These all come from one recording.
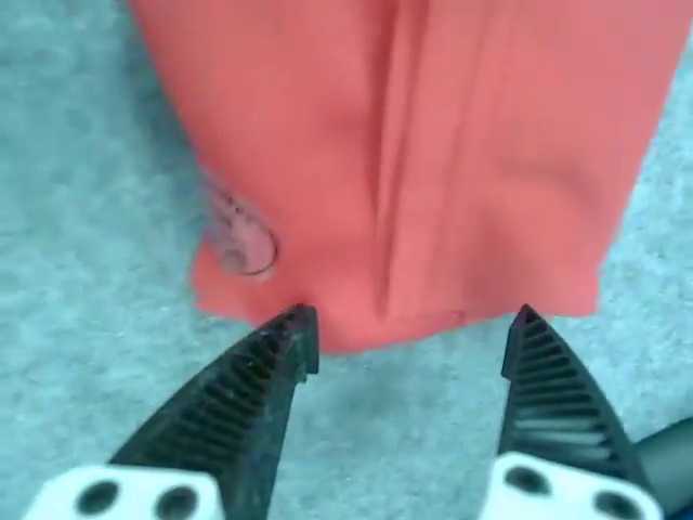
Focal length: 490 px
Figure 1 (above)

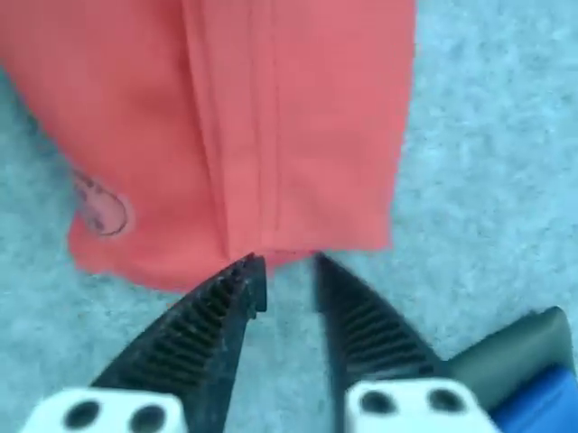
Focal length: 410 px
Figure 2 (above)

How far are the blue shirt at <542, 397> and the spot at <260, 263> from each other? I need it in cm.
roughly 16.3 centimeters
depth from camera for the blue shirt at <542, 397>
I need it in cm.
roughly 19.4 centimeters
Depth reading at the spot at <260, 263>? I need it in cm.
roughly 12.6 centimeters
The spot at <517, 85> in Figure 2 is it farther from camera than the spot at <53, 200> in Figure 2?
yep
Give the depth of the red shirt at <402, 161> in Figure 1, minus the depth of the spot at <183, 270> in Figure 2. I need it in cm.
-2.4 centimeters
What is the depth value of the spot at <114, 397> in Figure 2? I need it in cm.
roughly 7.5 centimeters
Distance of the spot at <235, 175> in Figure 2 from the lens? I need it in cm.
roughly 12.1 centimeters
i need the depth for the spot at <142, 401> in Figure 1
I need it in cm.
roughly 14.9 centimeters
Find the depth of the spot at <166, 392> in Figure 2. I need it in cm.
roughly 8.0 centimeters
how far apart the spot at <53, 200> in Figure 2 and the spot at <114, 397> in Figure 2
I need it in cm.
roughly 8.6 centimeters
